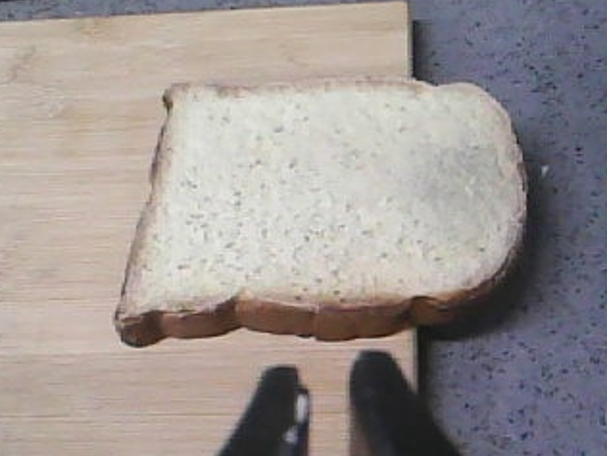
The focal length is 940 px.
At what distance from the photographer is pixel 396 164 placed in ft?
1.124

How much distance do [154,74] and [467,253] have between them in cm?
17.0

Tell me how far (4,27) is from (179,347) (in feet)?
0.649

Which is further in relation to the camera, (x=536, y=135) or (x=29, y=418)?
(x=536, y=135)

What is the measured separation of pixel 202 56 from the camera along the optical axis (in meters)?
0.413

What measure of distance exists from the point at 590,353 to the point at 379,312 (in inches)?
3.00

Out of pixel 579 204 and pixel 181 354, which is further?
pixel 579 204

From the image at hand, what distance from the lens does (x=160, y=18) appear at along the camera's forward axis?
0.431 m

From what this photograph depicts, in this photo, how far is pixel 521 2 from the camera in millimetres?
431

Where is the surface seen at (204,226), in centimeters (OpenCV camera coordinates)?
(-3.5, -0.1, 33.8)

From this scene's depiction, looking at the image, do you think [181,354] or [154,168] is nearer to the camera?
[181,354]

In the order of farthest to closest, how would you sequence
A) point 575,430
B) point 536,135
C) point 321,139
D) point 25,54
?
point 25,54
point 536,135
point 321,139
point 575,430

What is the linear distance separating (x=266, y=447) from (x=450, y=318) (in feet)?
0.745

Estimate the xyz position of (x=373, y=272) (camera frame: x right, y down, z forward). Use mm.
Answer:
(24, 15, 317)

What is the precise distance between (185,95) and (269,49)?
0.176ft

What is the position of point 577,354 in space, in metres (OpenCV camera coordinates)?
(0.094, 0.043, 0.326)

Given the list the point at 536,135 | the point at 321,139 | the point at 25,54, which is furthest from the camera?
the point at 25,54

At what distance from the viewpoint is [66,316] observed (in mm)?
343

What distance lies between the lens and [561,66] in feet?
1.330

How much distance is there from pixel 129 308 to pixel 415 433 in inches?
9.26

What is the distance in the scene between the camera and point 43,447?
31.5 centimetres

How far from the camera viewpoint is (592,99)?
0.392 m

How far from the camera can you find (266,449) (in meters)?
0.097
